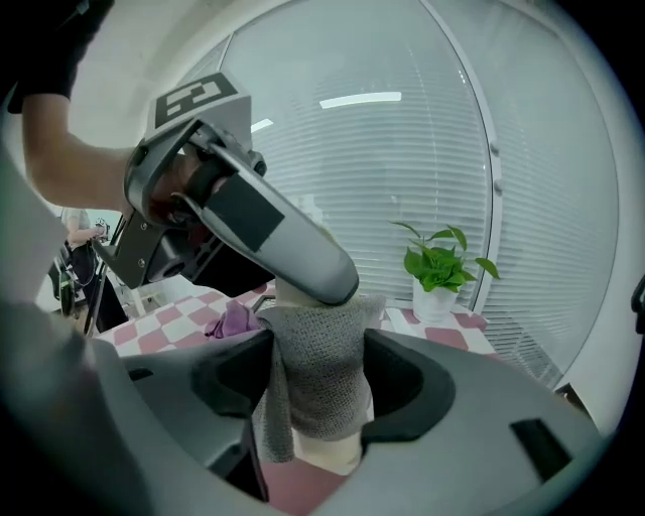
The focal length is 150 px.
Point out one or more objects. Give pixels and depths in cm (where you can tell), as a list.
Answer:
- crumpled purple cloth (234, 321): 21.9 cm
- potted plant (440, 267): 26.1 cm
- grey knitted cloth (320, 366)

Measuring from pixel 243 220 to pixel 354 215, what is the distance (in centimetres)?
39.8

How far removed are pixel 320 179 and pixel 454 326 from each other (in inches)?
20.24

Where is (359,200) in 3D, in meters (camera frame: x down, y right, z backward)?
(-0.156, 0.105, -0.407)

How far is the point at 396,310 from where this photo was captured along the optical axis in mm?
345

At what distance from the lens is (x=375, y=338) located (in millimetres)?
71

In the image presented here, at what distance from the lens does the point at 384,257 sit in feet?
1.368

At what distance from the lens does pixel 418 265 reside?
1.020 ft

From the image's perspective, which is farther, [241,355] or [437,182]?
[437,182]

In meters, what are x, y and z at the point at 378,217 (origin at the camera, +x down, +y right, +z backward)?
(-0.106, 0.157, -0.399)

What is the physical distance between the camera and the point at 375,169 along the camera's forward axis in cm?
37.2

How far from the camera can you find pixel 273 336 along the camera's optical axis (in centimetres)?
7.6

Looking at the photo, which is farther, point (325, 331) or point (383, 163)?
point (383, 163)

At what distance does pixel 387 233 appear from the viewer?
400 millimetres

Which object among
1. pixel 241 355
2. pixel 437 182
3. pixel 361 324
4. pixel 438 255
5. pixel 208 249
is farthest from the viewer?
pixel 437 182

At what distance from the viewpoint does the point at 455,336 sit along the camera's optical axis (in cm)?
22.9

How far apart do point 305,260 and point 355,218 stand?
0.390 m

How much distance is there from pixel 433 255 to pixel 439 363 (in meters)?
0.309
